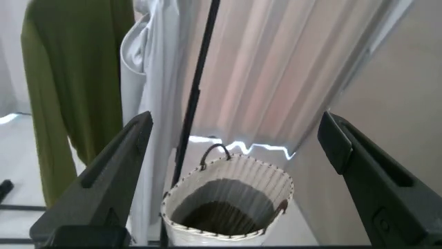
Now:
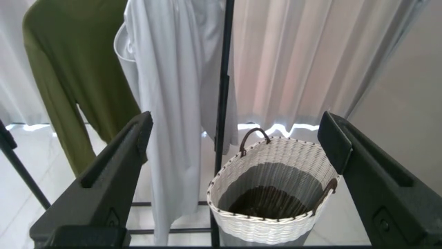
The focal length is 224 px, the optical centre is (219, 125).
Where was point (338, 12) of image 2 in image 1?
[304, 47]
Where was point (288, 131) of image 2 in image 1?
[247, 148]
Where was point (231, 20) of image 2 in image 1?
[209, 38]
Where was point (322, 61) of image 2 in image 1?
[285, 89]
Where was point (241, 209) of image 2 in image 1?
[194, 223]
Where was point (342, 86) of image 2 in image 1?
[300, 114]
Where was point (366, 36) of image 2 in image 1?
[325, 72]
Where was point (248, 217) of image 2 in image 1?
[201, 232]
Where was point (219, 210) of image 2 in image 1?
[172, 223]
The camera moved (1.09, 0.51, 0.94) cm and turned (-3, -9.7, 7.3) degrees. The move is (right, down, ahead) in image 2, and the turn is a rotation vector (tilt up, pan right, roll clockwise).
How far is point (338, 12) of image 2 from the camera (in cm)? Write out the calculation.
Same point in image 1: (304, 47)
Lens distortion: small
Without the rotation = (304, 47) rotated by (3, 9.7, -7.3) degrees = (340, 13)
Parallax in x = 340 − 338 = 2 px, too small to triangulate
Depth by eye ≈ 125.5 cm
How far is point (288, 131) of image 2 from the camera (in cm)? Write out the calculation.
Same point in image 1: (247, 148)
Lens distortion: small
Without the rotation = (247, 148) rotated by (3, 9.7, -7.3) degrees = (289, 131)
Parallax in x = 289 − 288 = 1 px, too small to triangulate
Depth by eye ≈ 168.0 cm
